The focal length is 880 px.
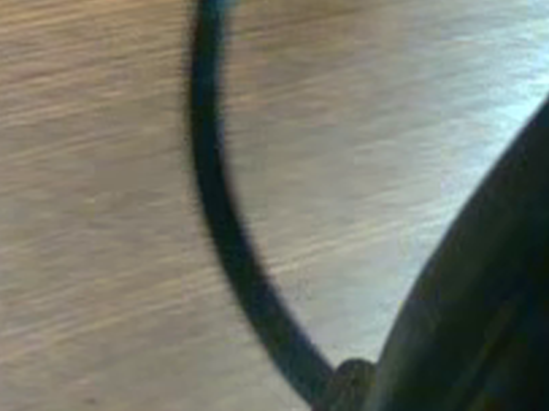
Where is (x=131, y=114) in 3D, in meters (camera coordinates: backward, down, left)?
(-0.265, -0.027, 0.040)

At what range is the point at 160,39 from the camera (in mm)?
259

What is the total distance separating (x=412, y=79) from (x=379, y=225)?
50mm

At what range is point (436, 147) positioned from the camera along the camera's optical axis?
29.0 centimetres

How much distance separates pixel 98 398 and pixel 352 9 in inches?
5.60

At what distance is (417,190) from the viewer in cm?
29.4

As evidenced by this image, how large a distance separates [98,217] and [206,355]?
0.189ft

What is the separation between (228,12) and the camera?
261 mm

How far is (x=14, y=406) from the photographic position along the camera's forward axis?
0.936ft

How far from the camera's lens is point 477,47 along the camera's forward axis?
0.282 m

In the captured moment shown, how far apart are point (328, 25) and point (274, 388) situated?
121 mm

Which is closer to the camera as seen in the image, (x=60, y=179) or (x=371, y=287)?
(x=60, y=179)

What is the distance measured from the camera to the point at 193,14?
25.9cm

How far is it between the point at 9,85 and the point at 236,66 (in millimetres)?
62

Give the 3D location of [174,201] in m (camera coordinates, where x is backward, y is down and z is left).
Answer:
(-0.276, -0.002, 0.029)

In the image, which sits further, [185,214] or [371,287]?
[371,287]

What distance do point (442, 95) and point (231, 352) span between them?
107 millimetres

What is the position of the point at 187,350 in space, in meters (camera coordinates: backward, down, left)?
(-0.293, 0.044, 0.025)

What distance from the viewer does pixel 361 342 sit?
306 millimetres

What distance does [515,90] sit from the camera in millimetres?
290
